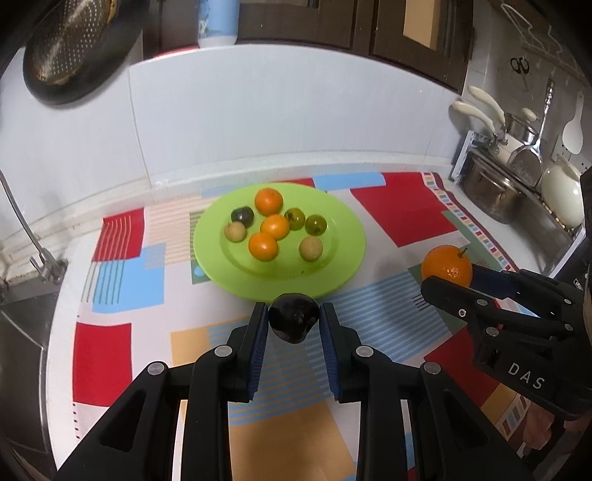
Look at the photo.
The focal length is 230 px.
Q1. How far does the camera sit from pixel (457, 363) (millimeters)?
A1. 184 mm.

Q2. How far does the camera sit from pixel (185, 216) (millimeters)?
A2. 317 mm.

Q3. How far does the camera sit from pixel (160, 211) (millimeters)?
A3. 310 mm.

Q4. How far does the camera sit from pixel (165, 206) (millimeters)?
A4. 314 mm.

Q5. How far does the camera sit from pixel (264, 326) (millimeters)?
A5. 108 mm.

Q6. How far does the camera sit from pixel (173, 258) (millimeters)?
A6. 265 mm.

